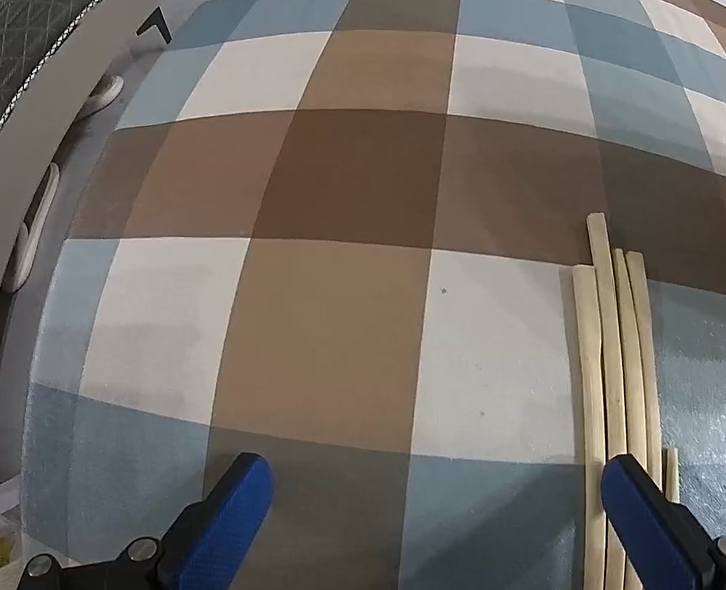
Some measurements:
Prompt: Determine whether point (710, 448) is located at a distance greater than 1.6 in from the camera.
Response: yes

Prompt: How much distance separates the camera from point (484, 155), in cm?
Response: approximately 14.7 cm

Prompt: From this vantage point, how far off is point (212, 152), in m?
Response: approximately 0.164 m

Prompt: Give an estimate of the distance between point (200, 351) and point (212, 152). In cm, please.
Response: approximately 8.5 cm

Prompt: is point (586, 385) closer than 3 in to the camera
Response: no

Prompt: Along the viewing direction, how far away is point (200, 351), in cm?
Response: approximately 13.2 cm

